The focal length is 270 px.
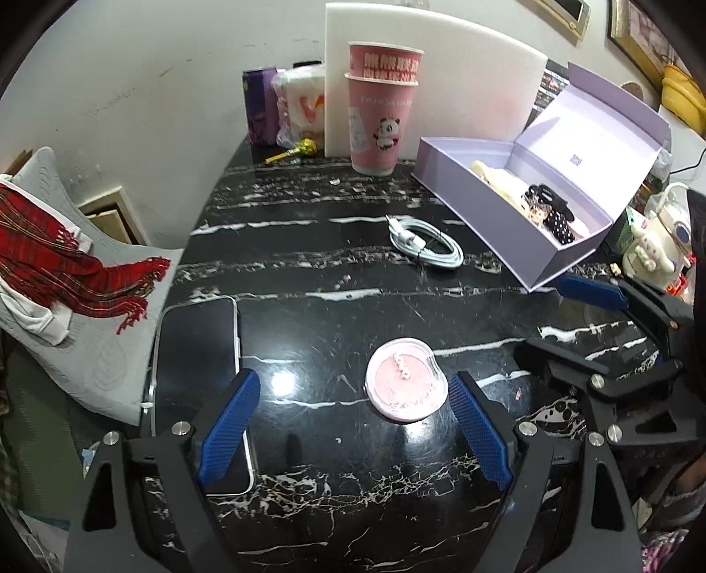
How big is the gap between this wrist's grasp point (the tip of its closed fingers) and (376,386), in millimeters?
39

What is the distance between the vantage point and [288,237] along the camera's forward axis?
252mm

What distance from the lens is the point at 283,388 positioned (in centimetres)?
16.6

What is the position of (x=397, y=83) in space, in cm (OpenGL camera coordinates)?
(4.8, 23.1, -22.1)

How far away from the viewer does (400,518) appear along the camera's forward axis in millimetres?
118

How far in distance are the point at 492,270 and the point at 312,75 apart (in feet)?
1.125

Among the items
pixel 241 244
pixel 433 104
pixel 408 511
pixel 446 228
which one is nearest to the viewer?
pixel 408 511

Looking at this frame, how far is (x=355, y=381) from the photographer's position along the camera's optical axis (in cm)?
17.2

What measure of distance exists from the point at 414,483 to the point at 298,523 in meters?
0.073

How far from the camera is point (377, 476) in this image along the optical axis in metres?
0.135

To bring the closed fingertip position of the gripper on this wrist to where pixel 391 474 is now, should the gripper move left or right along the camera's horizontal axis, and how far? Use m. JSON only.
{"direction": "right", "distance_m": 0.024}

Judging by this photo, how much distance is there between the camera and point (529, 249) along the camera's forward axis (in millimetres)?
213

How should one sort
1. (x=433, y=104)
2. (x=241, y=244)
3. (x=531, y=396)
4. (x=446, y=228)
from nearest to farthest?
(x=531, y=396), (x=241, y=244), (x=446, y=228), (x=433, y=104)

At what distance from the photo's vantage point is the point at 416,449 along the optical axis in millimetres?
145

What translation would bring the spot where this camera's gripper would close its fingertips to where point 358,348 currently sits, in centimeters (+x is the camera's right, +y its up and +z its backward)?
(0.5, 0.0, -5.6)

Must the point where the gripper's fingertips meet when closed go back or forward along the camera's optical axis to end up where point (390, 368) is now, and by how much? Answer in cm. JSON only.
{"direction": "forward", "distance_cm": 3.8}

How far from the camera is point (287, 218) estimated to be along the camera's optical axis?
0.886ft

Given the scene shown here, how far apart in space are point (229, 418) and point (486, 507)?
0.532ft

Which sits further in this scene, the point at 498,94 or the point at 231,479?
the point at 498,94

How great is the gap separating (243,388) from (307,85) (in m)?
0.385

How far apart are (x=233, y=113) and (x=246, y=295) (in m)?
0.519

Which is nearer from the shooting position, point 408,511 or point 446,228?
point 408,511

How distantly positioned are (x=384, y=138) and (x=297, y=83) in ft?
0.518

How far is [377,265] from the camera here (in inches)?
9.25

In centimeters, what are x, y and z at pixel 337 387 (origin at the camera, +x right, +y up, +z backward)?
(-1.0, -5.8, -16.9)

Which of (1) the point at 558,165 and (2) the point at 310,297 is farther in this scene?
(1) the point at 558,165

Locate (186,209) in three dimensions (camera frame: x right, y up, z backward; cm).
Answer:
(-47.3, 25.6, -64.1)
